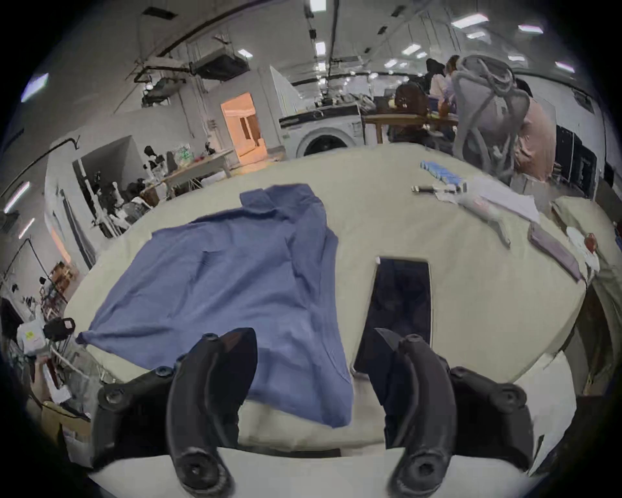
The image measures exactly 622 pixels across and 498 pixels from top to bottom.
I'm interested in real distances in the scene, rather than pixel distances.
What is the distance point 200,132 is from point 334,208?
6349mm

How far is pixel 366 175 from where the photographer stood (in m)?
0.495

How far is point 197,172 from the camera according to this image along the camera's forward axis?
116.9 centimetres

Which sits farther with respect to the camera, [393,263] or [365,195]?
[365,195]

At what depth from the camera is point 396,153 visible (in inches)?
27.30

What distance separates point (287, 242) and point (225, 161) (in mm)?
1320

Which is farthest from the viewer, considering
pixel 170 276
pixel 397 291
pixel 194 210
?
pixel 194 210

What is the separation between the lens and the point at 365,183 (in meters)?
0.447

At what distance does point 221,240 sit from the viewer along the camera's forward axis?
35.1 centimetres

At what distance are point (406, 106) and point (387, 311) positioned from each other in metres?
1.431

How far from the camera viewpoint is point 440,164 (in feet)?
1.620

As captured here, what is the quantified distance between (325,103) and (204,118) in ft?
15.622

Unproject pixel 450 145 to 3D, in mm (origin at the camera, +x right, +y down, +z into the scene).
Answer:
(955, -712, 893)

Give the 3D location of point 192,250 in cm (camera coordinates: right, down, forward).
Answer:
(-25.6, 0.3, 34.8)

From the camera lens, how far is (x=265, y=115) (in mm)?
4707

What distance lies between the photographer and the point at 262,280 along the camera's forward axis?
24.6 cm

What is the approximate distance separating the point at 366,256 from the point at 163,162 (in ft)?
14.003

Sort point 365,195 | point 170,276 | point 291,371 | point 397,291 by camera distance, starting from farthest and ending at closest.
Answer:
point 365,195, point 170,276, point 397,291, point 291,371

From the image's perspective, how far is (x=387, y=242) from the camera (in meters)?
0.258

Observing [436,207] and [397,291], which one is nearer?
[397,291]

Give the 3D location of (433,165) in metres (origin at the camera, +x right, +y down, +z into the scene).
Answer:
(0.404, -0.276, 0.480)

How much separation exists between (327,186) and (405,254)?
32.0cm

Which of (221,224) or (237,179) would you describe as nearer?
(221,224)
